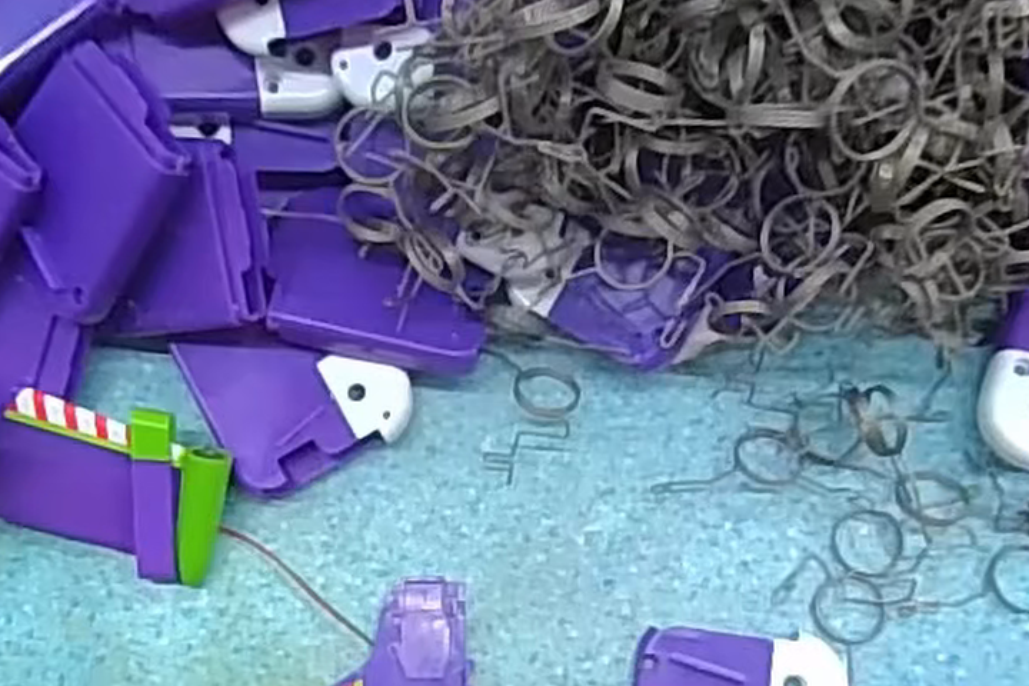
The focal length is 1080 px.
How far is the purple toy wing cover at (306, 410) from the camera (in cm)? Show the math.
Endpoints: (186, 386), (413, 393)
Physical size ≈ 6.2 cm
Size in pixels = √((413 - 186)² + (393 - 386)²) = 227 px
Depth = focal length × physical size / size in pixels = 1080 × 6.2 / 227 = 29.5 cm
